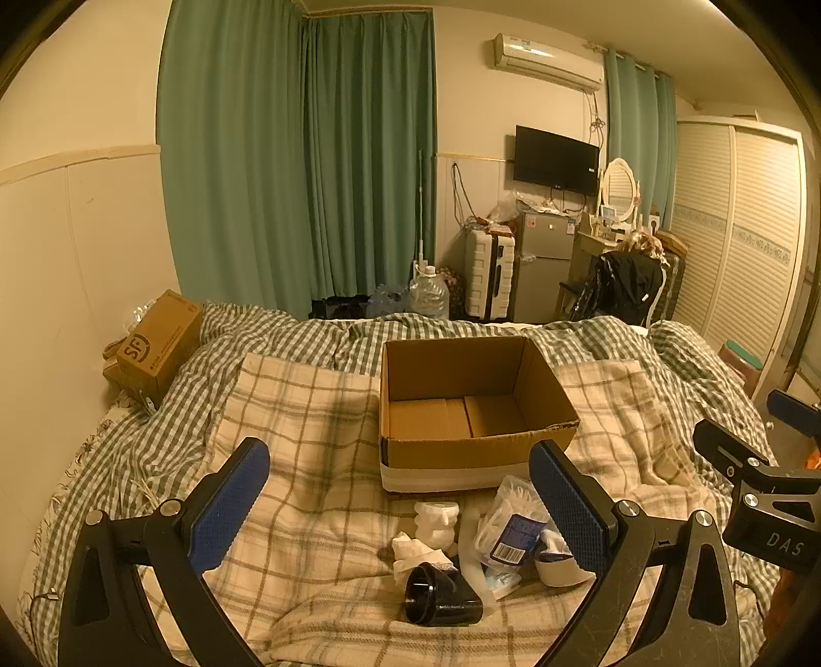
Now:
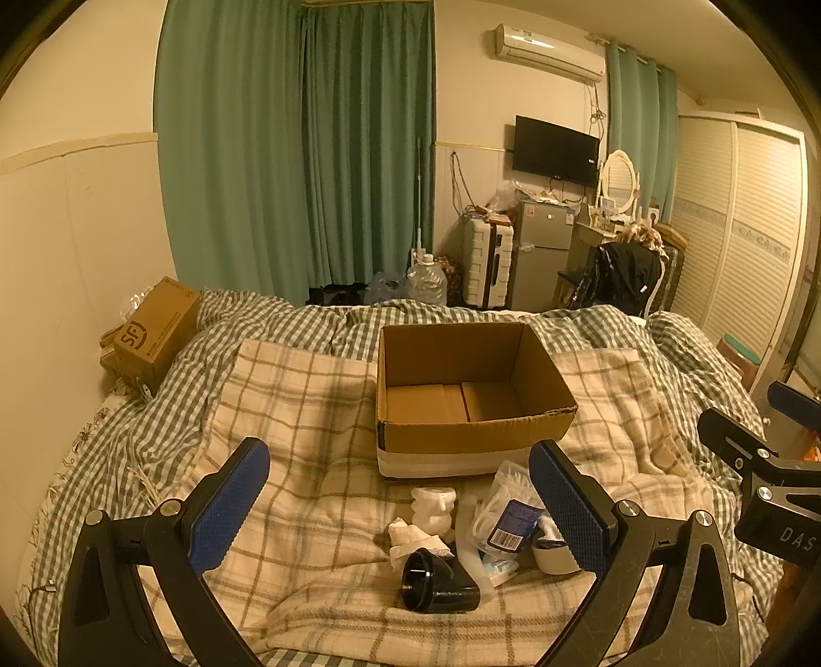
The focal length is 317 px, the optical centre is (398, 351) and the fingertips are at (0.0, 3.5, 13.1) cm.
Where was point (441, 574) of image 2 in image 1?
[444, 588]
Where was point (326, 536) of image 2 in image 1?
[329, 550]
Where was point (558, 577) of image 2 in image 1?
[561, 589]
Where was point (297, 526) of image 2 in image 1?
[301, 540]
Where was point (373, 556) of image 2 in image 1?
[376, 570]
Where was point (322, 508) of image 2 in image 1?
[325, 523]
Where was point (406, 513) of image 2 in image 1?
[409, 528]
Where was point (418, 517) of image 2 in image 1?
[421, 531]
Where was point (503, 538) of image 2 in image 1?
[506, 552]
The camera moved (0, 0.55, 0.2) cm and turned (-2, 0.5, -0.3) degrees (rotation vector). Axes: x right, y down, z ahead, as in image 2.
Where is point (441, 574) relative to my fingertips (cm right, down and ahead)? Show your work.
Match in image 1: (444, 588)
Lens distortion: too large to triangulate
Depth ≈ 20.5 cm
Right of the camera ≈ 3.4 cm
Down from the camera ≈ 17.8 cm
From the fingertips = (right, down, depth) − fingertips = (3.4, 17.8, 20.5) − (0.0, 3.5, 13.1) = (3.4, 14.3, 7.4) cm
Is that point where the fingertips would close? no
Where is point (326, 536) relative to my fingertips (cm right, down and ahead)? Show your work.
Match in image 1: (329, 550)
Lens distortion: too large to triangulate
Depth ≈ 28.5 cm
Right of the camera ≈ -7.6 cm
Down from the camera ≈ 19.4 cm
From the fingertips = (right, down, depth) − fingertips = (-7.6, 19.4, 28.5) − (0.0, 3.5, 13.1) = (-7.6, 15.9, 15.4) cm
Is that point where the fingertips would close? no
